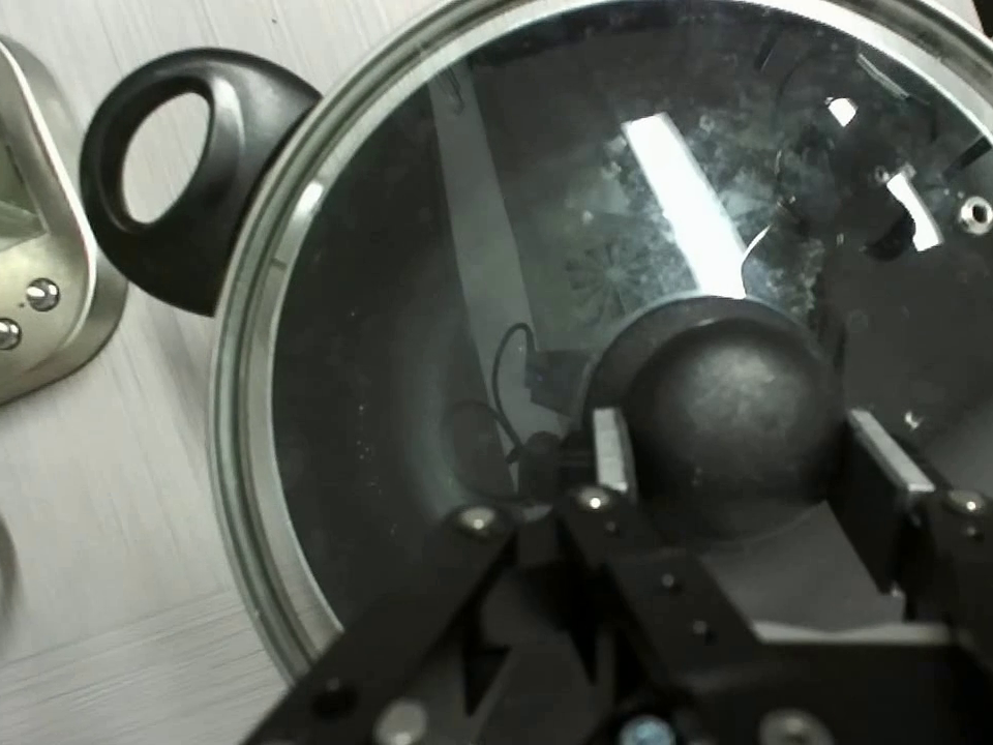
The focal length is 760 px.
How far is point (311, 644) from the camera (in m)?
0.21
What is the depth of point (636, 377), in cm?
16.4
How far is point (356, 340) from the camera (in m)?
0.22
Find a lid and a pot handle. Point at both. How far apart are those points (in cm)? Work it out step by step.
Lid: pixel (545, 206), depth ~ 21.5 cm
Pot handle: pixel (250, 154), depth ~ 23.1 cm
Offset across the image ~ 9.2 cm
Depth offset = 23.1 - 21.5 = 1.6 cm
Distance = sqrt(offset across the image**2 + depth offset**2) = sqrt(9.2**2 + 1.6**2) = 9.3 cm
